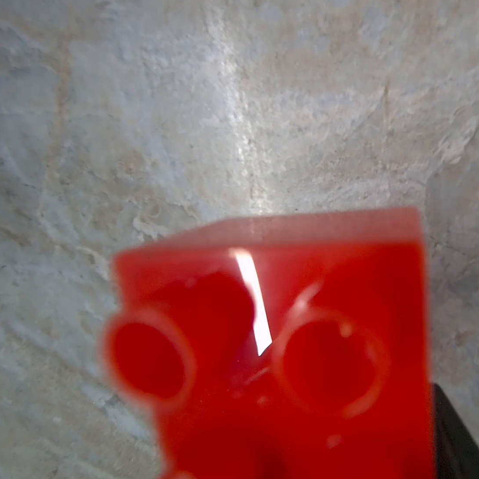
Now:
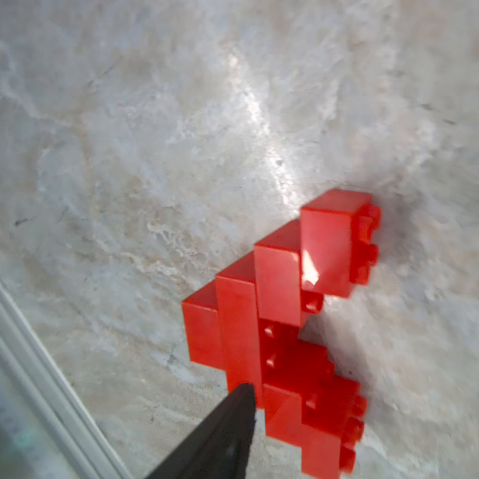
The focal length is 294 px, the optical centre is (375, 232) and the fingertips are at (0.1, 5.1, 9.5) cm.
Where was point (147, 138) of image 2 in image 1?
[173, 107]
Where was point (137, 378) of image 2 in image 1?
[48, 415]
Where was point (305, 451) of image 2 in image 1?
out of view
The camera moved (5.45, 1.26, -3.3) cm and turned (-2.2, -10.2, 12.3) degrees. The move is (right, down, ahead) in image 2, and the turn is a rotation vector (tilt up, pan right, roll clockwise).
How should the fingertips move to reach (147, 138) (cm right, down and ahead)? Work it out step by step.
Match in image 1: (173, 107)
Lens distortion: small
Without the rotation = (173, 107) rotated by (2.2, 10.2, -12.3) degrees = (220, 144)
Disparity in x = 220 - 147 = 73 px
Pixels from centre = 220 - 375 = -155 px
Depth = (focal length * move right - pixels from centre * move ahead) / disparity = (294 * 5.45 - (-155) * (-3.3)) / 73 = (1602.3 - 511.5) / 73 = 1090.8 / 73 = 14.9 cm
Right of the camera ~ -11.6 cm
Down from the camera ~ -4.4 cm
Offset = (right, down, depth) - fingertips = (-11.6, -4.4, 14.9) - (0.1, 5.1, 9.5) = (-11.7, -9.5, 5.4) cm
Between the fingers? no
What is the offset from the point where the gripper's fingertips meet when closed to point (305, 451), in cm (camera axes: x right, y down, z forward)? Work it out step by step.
Match in image 1: out of view, so can't triangulate
Depth by eye ~ 13.9 cm
Right of the camera ~ -3.3 cm
Down from the camera ~ 9.7 cm
Offset = (right, down, depth) - fingertips = (-3.3, 9.7, 13.9) - (0.1, 5.1, 9.5) = (-3.4, 4.6, 4.4) cm
Between the fingers? no
